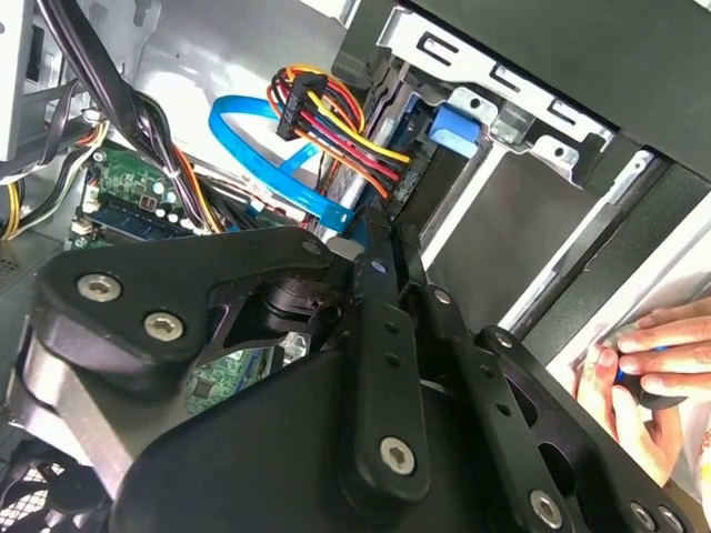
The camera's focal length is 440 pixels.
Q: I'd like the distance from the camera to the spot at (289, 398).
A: 7.2cm
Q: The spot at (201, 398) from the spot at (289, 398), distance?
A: 37.0cm
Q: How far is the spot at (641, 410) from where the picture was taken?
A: 37.2cm
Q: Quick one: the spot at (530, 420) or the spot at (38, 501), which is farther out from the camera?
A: the spot at (38, 501)
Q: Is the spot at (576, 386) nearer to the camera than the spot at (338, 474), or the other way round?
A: the spot at (338, 474)
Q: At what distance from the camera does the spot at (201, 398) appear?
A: 40.4cm
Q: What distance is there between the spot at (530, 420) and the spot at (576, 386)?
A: 35.3cm
